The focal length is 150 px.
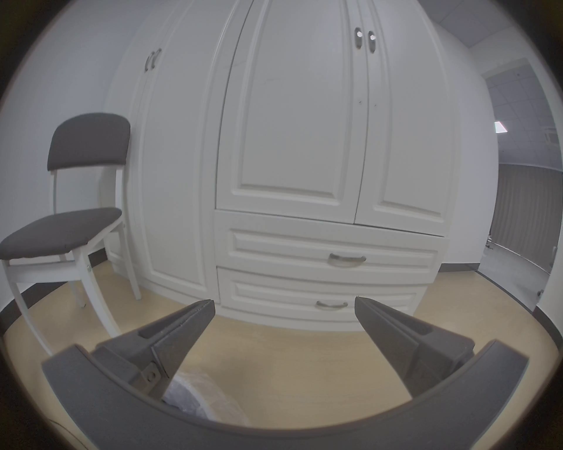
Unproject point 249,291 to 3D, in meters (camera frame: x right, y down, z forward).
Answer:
(-0.107, 0.225, 0.487)

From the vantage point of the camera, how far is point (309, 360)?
0.402 metres

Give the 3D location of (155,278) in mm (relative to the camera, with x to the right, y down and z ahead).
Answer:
(-558, 234, 532)

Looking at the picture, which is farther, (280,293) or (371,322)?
(280,293)

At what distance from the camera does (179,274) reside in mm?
507

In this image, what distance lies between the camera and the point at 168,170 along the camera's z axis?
0.406m

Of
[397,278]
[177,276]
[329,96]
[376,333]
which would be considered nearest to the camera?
[376,333]

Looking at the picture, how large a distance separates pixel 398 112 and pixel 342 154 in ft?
0.753

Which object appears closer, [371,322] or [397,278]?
[371,322]

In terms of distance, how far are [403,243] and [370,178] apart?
227mm

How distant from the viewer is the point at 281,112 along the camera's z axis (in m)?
0.341

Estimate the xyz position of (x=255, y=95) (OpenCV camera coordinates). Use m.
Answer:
(-0.071, -0.352, 0.331)

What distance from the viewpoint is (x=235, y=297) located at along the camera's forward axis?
0.502 m

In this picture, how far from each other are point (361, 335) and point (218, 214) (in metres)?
0.705

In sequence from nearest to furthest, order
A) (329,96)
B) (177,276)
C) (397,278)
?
(329,96)
(397,278)
(177,276)

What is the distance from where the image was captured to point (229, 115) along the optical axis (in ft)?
1.150

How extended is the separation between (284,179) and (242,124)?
0.192 m

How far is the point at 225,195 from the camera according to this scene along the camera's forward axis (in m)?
0.410

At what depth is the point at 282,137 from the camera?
359 millimetres

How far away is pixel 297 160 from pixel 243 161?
0.143 meters

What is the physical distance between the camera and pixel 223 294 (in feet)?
1.649

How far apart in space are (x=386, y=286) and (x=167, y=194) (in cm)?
80.3
